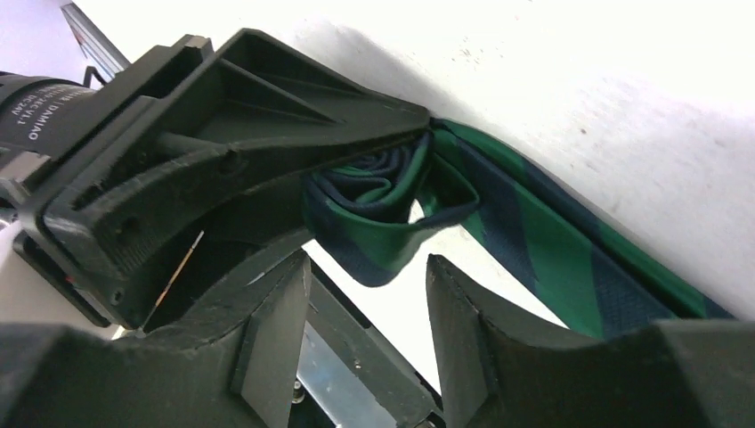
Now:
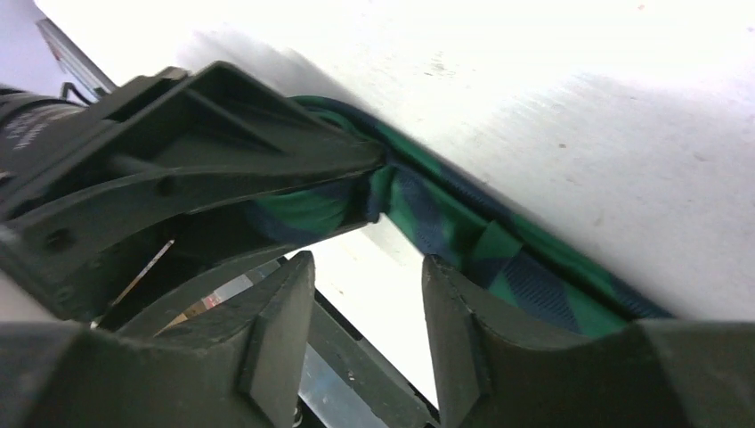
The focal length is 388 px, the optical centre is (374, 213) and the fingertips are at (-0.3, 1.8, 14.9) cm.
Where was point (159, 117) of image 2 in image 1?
[195, 90]
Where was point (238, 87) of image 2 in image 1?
[268, 56]
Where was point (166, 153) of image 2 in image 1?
[207, 130]
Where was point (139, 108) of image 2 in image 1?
[176, 81]
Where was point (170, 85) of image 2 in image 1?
[199, 54]
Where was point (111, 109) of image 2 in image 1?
[136, 85]
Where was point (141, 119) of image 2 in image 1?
[183, 92]
